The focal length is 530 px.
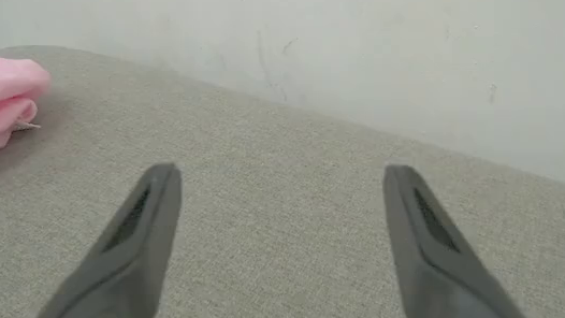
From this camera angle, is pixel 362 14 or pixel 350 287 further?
pixel 362 14

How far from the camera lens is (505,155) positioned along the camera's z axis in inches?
21.44

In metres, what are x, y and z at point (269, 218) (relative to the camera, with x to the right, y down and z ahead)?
(-0.009, 0.036, 0.331)

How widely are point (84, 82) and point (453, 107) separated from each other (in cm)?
36.6

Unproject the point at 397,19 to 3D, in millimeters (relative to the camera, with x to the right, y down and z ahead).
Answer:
(113, -138, 518)

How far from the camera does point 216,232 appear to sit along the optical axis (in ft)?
1.045

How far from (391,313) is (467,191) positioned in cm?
13.5

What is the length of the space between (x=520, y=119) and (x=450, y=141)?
0.075m

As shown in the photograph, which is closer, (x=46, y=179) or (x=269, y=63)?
(x=46, y=179)

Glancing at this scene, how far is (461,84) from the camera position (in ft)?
1.723

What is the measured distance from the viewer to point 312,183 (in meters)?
0.365

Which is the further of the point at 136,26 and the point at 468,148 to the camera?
the point at 136,26

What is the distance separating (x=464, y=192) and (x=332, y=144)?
4.12 inches

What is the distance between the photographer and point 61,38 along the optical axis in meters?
0.789

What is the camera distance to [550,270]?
1.006 ft

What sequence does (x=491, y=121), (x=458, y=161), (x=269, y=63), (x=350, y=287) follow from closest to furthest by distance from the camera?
(x=350, y=287) < (x=458, y=161) < (x=491, y=121) < (x=269, y=63)

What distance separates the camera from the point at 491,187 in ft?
1.241

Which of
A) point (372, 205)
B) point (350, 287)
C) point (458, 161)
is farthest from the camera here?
point (458, 161)

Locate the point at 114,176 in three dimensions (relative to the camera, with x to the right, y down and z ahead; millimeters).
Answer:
(-114, 12, 361)

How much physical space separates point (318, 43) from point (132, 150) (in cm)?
26.9

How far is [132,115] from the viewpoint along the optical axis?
438 mm

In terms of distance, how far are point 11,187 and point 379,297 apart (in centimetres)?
24.3

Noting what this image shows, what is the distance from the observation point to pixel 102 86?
1.602 ft
